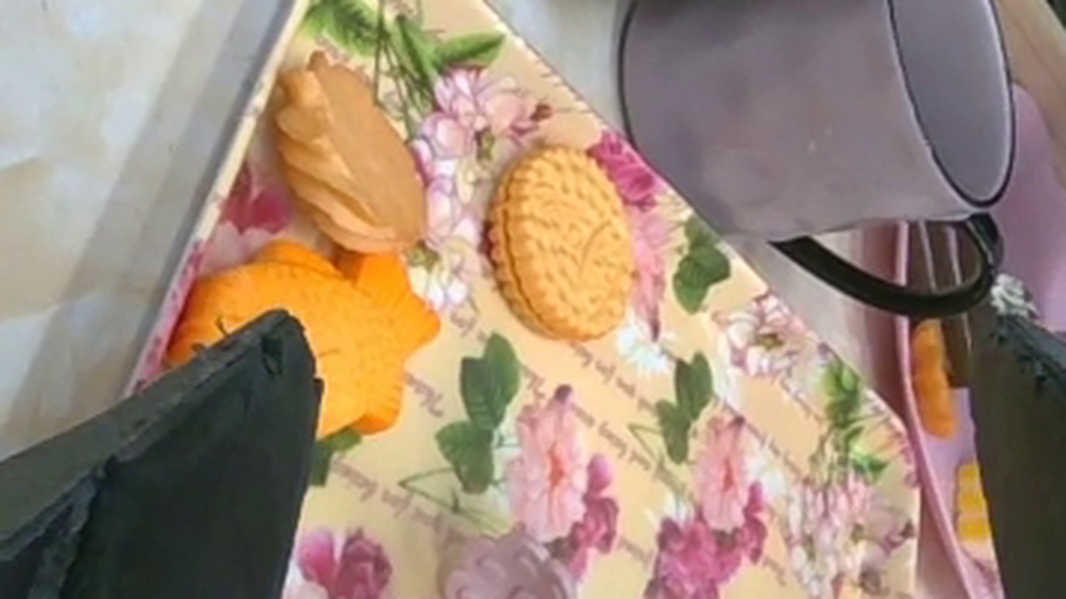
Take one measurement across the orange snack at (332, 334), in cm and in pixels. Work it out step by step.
Physical span ≈ 4.2 cm
Edge pixels: (209, 277), (403, 368)
Apparent span = √((403 - 209)² + (368 - 277)²) = 214 px
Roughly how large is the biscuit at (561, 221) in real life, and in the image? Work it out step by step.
Physical span ≈ 4.6 cm
Edge pixels: (561, 147), (561, 338)
Apparent span = 338 - 147 = 191 px
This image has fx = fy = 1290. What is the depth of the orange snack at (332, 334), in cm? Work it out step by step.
Distance = focal length × physical span / apparent span = 1290 × 4.2 / 214 = 25.3 cm
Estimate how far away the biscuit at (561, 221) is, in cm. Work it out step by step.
Distance = focal length × physical span / apparent span = 1290 × 4.6 / 191 = 31.1 cm
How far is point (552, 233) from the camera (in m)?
0.306
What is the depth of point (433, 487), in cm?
27.4
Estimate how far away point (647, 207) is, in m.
0.350
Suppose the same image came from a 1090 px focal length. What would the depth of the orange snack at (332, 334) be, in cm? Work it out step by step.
Distance = focal length × physical span / apparent span = 1090 × 4.2 / 214 = 21.4 cm
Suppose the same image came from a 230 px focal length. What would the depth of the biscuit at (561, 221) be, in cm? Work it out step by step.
Distance = focal length × physical span / apparent span = 230 × 4.6 / 191 = 5.5 cm
